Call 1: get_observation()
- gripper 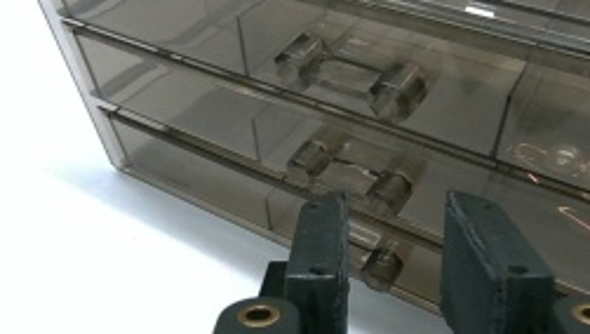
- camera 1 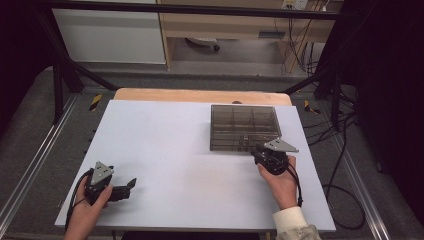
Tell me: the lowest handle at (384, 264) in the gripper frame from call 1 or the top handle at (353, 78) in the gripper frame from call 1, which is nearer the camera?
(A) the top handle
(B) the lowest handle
A
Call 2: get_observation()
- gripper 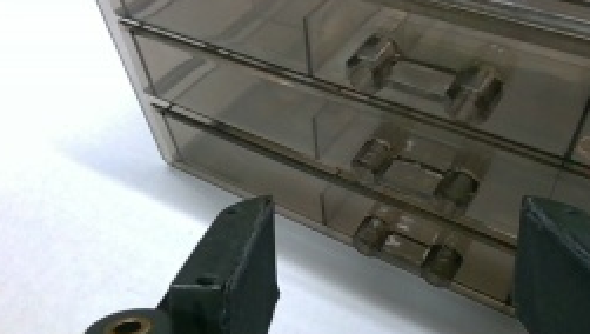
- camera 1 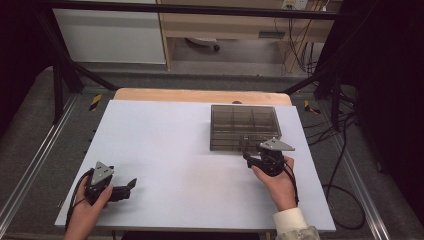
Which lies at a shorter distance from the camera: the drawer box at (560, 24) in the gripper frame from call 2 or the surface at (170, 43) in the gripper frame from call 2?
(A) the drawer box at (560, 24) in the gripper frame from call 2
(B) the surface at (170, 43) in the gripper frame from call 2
A
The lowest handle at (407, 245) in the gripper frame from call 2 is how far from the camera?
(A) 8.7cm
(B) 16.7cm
B
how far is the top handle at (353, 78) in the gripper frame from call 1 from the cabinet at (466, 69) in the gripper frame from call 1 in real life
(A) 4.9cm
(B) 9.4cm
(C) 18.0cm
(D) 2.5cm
D
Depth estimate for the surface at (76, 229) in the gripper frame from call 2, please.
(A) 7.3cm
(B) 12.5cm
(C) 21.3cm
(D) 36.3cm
C
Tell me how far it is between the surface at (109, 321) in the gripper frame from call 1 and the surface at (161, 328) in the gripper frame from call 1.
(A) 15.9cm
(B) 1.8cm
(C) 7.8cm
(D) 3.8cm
B
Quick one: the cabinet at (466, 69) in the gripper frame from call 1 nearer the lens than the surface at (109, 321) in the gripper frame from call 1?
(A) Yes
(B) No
A
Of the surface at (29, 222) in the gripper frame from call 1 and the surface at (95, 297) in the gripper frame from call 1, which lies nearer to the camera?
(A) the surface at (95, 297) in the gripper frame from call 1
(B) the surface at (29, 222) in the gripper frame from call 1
A
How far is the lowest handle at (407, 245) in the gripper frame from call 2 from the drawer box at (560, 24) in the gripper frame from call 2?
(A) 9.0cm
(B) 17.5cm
A
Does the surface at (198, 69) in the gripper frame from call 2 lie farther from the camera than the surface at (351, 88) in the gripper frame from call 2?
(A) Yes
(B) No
A
